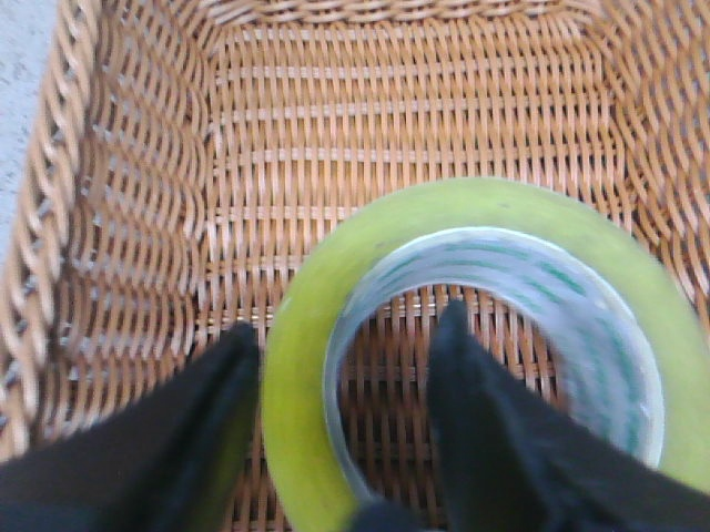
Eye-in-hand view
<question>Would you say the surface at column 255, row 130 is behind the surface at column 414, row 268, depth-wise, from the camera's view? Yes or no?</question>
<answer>Yes.</answer>
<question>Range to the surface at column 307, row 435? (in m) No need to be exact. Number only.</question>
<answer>0.13</answer>
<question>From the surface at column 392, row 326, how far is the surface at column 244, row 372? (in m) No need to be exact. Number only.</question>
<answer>0.10</answer>
